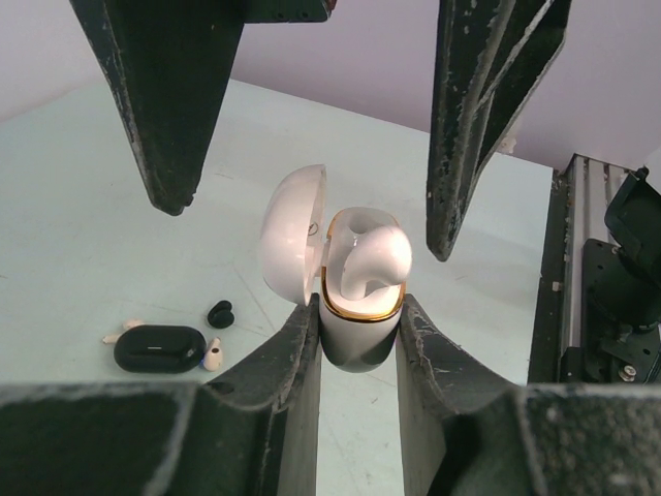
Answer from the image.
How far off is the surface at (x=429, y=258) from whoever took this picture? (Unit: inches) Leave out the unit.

18.4

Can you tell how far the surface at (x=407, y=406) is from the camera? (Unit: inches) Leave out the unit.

3.9

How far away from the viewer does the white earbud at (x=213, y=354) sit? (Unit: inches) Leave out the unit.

14.1

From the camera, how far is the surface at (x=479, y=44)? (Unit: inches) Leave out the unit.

3.4

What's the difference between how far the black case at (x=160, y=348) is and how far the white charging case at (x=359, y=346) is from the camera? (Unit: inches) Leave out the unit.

9.3

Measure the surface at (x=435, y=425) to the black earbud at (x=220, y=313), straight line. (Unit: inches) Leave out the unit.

13.8

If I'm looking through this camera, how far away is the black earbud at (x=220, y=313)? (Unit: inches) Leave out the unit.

15.5

